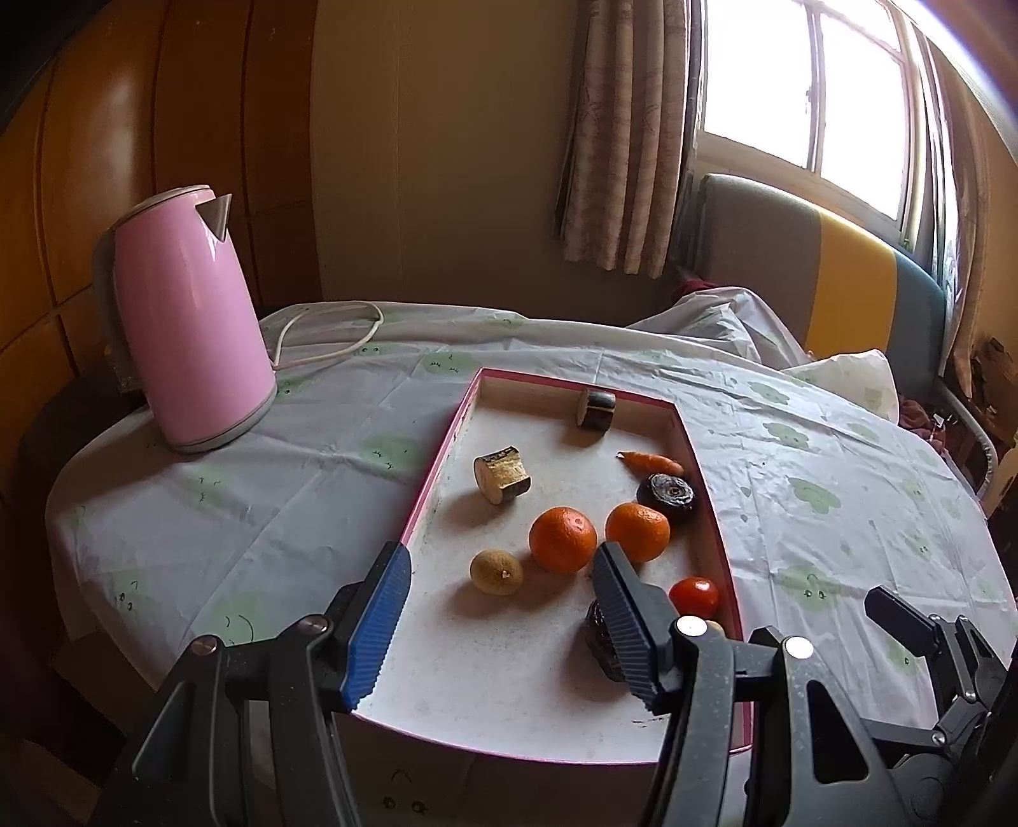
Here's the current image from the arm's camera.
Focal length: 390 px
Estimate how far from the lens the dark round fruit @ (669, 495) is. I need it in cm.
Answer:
The depth is 25.3cm.
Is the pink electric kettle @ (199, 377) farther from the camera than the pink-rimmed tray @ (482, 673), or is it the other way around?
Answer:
Probably the pink electric kettle.
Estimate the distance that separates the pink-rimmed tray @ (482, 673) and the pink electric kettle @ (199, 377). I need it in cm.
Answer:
Estimated: 32.3cm.
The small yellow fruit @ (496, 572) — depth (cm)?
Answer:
Close to 20.0cm.
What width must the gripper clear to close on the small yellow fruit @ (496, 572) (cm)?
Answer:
Around 2.8cm across.
